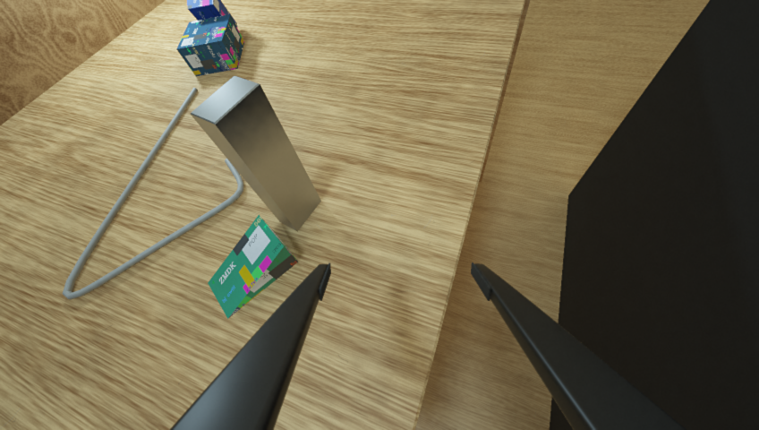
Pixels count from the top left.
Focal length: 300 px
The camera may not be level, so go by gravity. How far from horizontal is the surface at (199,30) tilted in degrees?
About 0 deg.
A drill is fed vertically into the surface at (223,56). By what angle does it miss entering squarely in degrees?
About 90 deg.
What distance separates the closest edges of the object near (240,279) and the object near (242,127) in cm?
About 1.2 cm.
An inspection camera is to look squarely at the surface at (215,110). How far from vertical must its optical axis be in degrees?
About 0 deg.
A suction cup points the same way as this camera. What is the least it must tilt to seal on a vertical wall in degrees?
About 58 deg.
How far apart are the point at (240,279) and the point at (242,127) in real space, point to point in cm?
About 14.3 cm.
